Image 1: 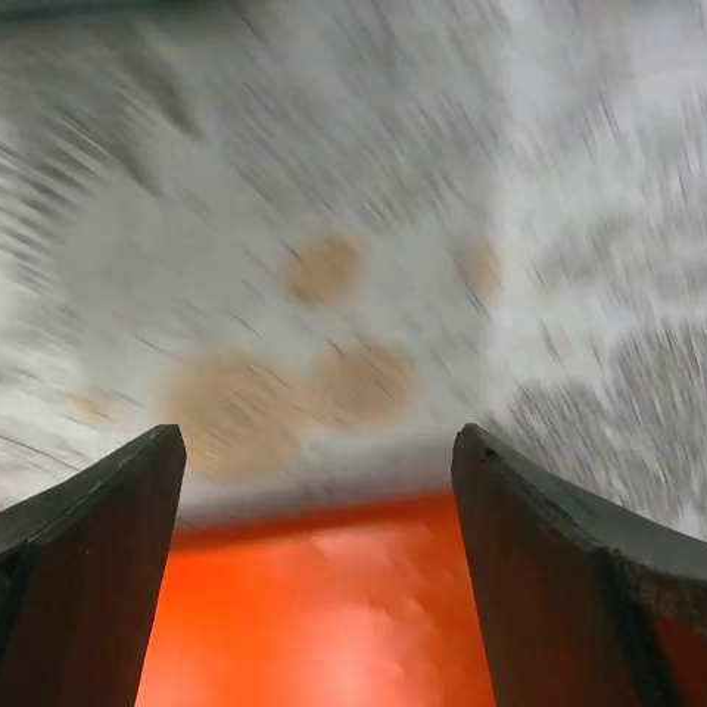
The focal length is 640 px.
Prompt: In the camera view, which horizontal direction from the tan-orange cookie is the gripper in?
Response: right

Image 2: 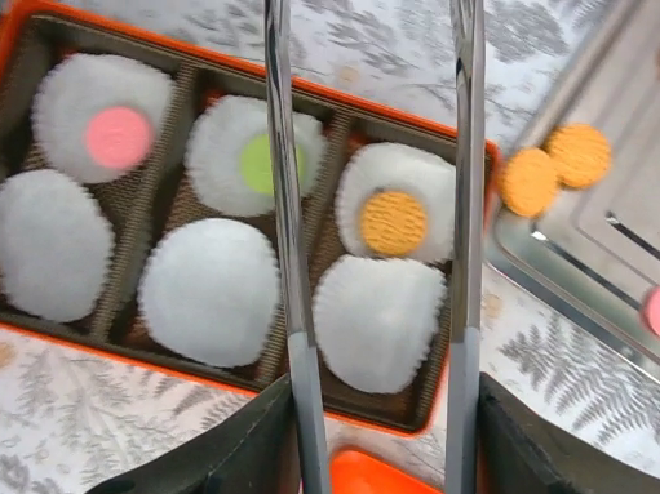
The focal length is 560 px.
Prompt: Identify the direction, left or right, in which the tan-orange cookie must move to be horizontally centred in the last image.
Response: left

